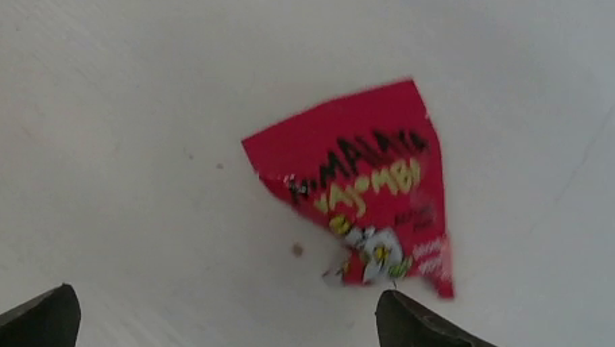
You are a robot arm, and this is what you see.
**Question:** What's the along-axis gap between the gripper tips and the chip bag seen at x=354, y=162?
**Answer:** 0.090 m

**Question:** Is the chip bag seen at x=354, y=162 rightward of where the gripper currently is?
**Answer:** Yes

